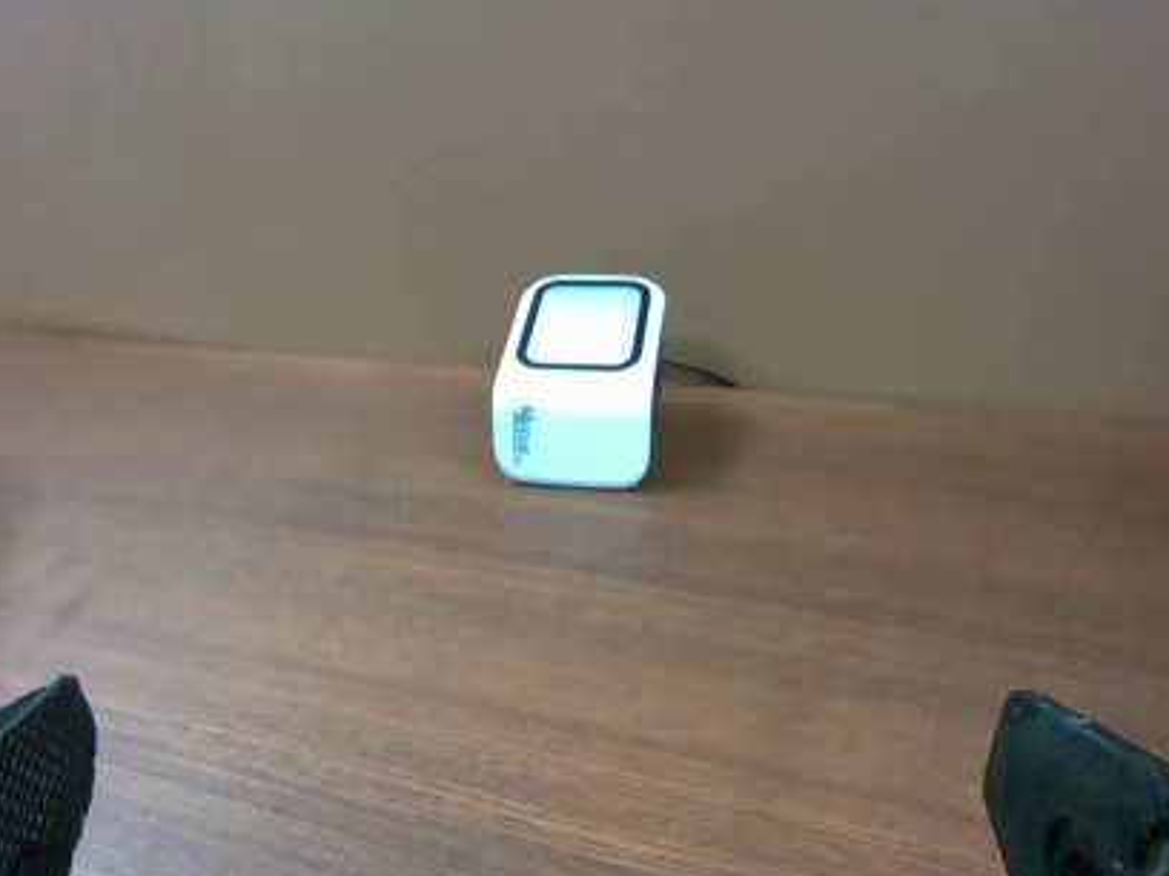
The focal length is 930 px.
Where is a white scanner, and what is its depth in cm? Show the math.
Pixel: (585, 344)
Opposite edges: (498, 374), (658, 385)
Span in the image = sqrt((658 - 498)^2 + (385 - 374)^2) = 160 px
True span ≈ 9.0 cm
Depth = focal length * true span / span in the image = 930 * 9.0 / 160 = 52.3 cm
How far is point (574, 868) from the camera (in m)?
0.30
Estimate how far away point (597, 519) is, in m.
0.49
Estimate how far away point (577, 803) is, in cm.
32.6
